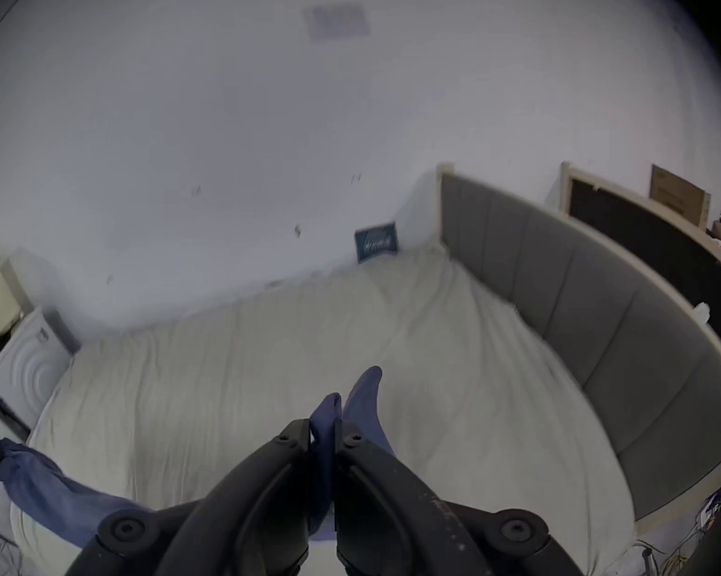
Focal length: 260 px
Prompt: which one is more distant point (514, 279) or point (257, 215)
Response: point (257, 215)

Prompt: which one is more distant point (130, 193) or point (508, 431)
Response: point (130, 193)

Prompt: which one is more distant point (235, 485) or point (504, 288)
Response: point (504, 288)

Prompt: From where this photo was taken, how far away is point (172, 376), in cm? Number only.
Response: 64.5

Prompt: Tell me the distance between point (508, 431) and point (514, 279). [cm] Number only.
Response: 37.6

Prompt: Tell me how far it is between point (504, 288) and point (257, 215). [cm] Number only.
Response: 88.8

